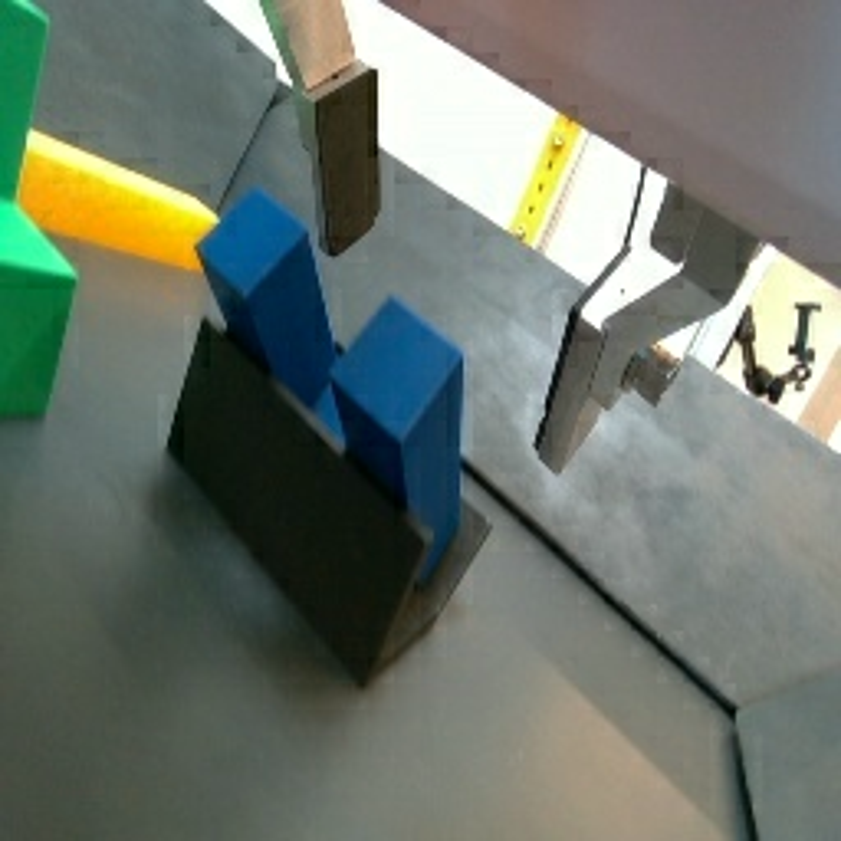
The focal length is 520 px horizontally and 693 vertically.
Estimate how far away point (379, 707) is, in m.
0.18
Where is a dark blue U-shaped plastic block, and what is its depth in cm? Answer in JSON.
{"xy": [399, 389], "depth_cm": 15.3}
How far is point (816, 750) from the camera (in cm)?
26.3
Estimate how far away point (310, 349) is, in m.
0.21
